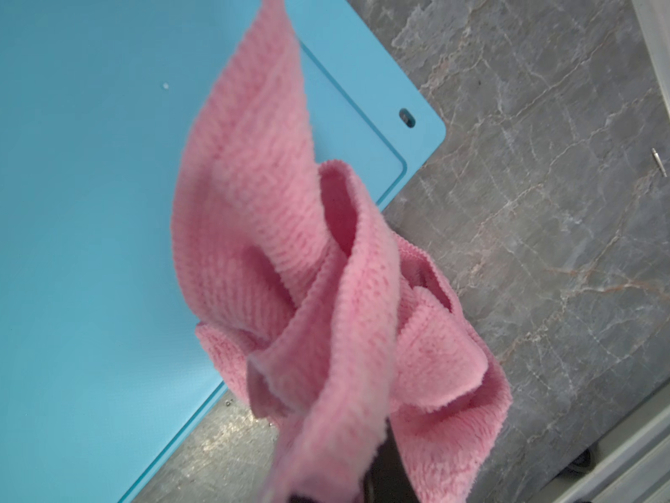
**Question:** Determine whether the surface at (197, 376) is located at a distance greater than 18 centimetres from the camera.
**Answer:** nope

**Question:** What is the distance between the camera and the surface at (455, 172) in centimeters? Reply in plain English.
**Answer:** The z-distance from the camera to the surface at (455, 172) is 13.3 centimetres.

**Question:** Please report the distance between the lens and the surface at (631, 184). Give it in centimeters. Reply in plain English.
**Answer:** The surface at (631, 184) sits 14.3 centimetres from the camera.

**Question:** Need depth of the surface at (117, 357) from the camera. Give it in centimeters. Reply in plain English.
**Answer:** The depth of the surface at (117, 357) is 12.6 centimetres.

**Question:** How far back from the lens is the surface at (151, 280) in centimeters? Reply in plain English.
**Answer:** The surface at (151, 280) has a depth from the camera of 12.4 centimetres.

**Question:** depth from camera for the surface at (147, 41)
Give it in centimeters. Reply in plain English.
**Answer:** Relative to the camera, the surface at (147, 41) sits at a depth of 11.3 centimetres.

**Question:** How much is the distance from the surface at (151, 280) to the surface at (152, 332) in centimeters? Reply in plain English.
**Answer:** Between the surface at (151, 280) and the surface at (152, 332), the distance is 2.2 centimetres.

